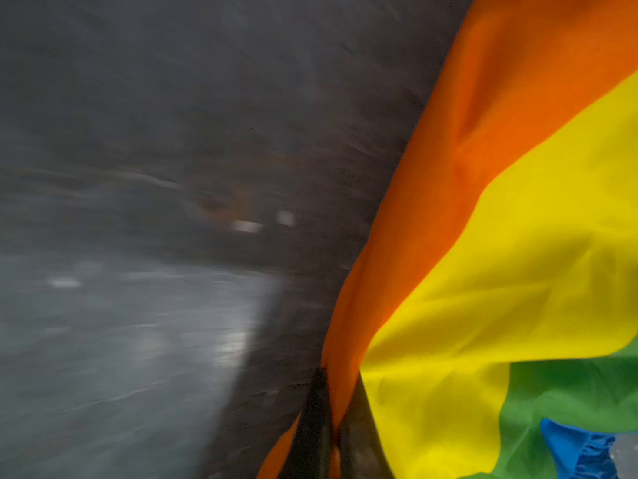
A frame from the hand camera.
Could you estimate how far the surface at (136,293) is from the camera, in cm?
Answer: 10.7
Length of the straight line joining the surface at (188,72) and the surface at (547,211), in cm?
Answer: 13.2
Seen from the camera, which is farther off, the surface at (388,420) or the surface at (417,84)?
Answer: surface at (388,420)
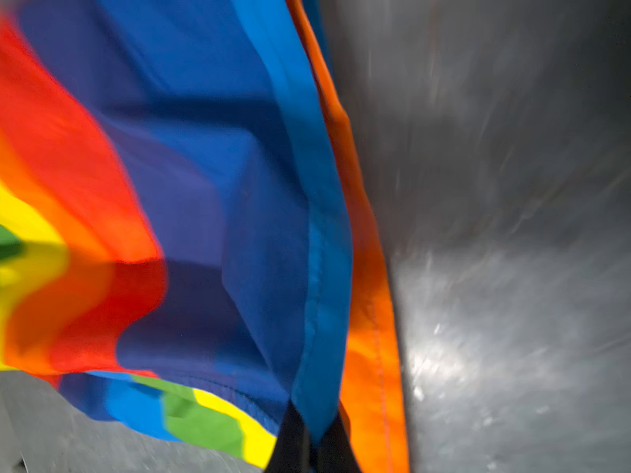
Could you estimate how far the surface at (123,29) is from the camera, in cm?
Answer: 12.2
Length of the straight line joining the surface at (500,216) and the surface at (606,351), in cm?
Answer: 6.8
